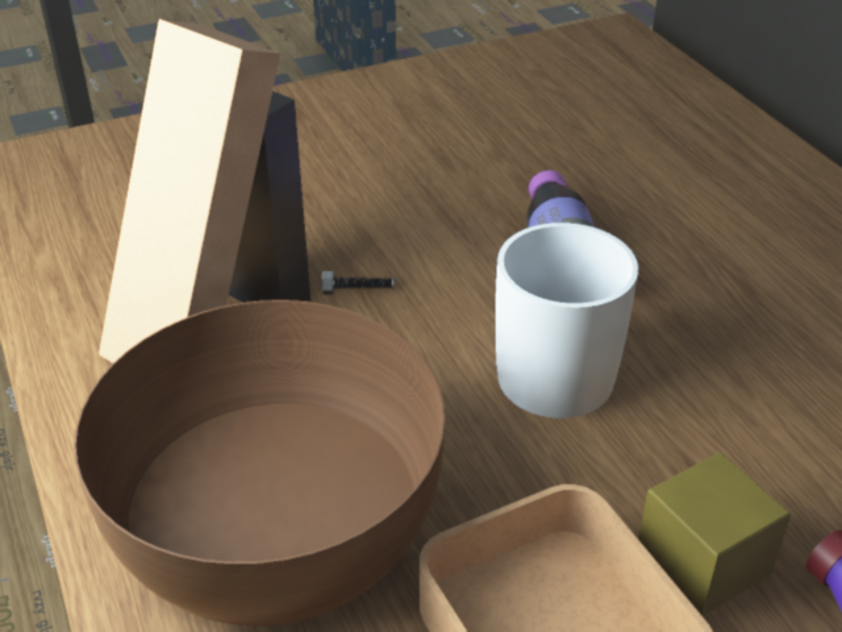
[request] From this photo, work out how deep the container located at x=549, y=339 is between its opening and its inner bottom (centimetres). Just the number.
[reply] 9.4
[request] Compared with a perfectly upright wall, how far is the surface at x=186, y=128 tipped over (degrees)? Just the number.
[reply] 25
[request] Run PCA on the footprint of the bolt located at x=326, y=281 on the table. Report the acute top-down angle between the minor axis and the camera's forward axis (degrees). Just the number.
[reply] 0
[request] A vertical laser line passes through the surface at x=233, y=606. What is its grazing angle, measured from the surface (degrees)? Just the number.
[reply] 10
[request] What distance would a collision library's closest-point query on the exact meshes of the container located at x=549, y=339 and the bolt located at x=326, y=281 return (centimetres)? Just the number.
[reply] 10.4
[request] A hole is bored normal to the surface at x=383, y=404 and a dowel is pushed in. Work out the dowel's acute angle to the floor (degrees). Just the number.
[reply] 21
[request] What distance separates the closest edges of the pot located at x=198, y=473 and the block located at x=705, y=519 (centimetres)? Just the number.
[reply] 11.6
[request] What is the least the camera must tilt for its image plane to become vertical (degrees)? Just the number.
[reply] 40
